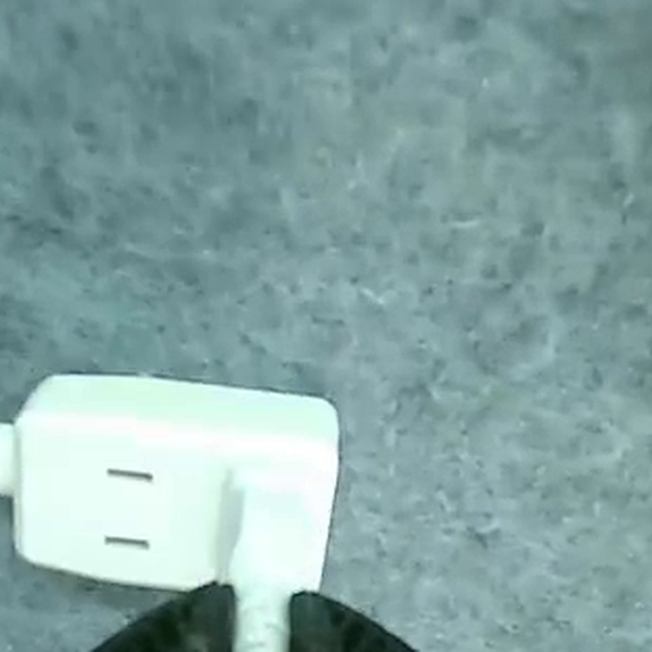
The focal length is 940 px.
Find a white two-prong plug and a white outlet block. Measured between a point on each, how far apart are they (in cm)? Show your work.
White two-prong plug: pixel (278, 517), depth ≈ 13.1 cm
White outlet block: pixel (155, 485), depth ≈ 14.1 cm
Gap across the image ≈ 1.9 cm
Depth gap = 14.1 - 13.1 = 1.0 cm
Distance = sqrt(gap across the image^2 + depth gap^2) = sqrt(1.9^2 + 1.0^2) = 2.1 cm
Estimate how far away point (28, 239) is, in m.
0.141
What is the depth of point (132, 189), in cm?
13.8
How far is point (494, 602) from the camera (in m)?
0.170
